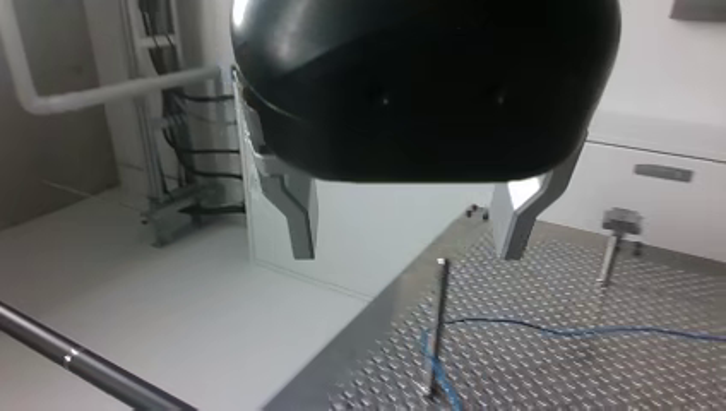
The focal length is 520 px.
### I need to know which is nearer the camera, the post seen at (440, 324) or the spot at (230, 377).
the post seen at (440, 324)

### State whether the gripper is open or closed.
The gripper is open, with a wide gap between its two fingers.

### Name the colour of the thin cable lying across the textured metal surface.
Blue

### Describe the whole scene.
A black gripper with two grey fingers hangs over a room with a pale floor and a raised, textured metal surface. Short metal posts stand on that surface, and a thin cable runs across it. White panels, pipework and dark cables are visible in the background.

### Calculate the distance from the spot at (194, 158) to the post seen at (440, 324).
1.93 m

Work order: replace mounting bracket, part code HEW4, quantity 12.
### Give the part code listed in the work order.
The part code is HEW4.

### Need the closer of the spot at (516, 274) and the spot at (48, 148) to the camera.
the spot at (516, 274)

